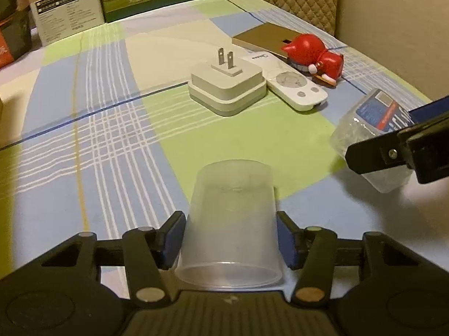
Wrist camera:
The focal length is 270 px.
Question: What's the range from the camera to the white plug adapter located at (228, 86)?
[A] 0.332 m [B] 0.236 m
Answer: B

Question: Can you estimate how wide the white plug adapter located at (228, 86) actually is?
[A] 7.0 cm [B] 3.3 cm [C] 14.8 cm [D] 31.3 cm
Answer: A

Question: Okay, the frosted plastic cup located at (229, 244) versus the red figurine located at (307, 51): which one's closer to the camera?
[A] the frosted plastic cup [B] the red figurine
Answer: A

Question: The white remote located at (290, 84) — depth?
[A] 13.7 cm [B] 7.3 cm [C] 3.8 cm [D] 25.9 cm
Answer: D

